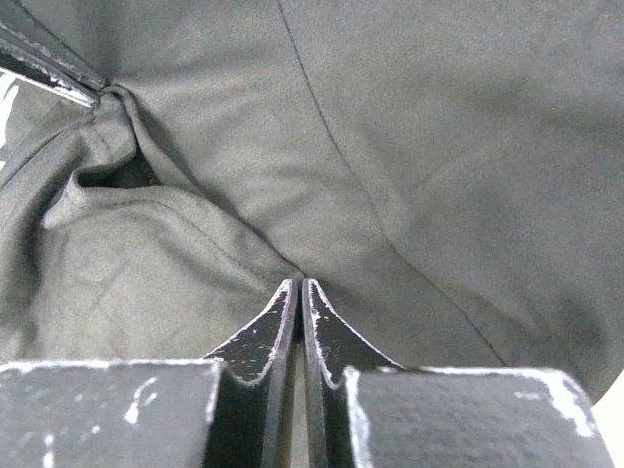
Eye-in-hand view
Question: Estimate the distance between the camera and pixel (531, 455). Use metres.
Answer: roughly 0.029 m

Question: Estimate the distance between the camera and pixel (145, 72). Use metres.
Answer: roughly 0.147 m

Question: Estimate the distance between the camera and pixel (520, 323). Use metres.
Answer: roughly 0.136 m

Question: Estimate the distance between the camera and pixel (406, 175). Use metres.
Answer: roughly 0.133 m

